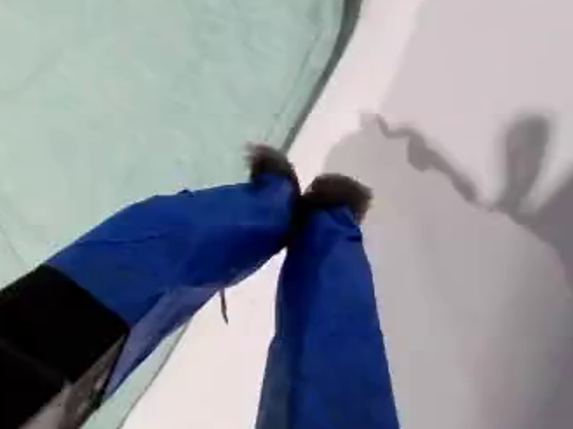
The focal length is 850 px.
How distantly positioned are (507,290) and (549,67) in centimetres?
4.8

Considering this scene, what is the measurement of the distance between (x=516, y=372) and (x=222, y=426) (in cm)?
10.2

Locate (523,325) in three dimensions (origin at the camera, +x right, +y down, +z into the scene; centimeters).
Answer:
(5.3, 2.5, 18.8)

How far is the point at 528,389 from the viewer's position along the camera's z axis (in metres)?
0.189

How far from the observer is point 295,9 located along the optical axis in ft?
0.693

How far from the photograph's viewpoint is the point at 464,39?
0.621 feet

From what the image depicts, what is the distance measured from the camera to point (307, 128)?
0.221 meters

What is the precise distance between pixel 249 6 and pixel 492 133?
0.071m

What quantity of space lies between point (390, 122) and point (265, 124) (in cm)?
3.5

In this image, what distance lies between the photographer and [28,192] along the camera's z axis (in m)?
0.300

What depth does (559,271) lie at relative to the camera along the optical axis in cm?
18.1

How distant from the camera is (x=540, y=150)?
0.181 meters

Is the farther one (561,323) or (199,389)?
(199,389)

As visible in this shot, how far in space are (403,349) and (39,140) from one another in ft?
0.488

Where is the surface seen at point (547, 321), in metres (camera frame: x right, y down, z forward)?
(0.057, 0.023, 0.184)

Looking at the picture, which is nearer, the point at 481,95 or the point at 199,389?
the point at 481,95

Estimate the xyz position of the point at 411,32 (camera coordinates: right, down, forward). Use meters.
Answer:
(0.029, -0.041, 0.198)

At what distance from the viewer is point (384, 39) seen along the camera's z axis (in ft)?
0.667

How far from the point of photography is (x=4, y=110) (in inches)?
11.80

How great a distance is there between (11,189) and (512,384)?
0.195 m
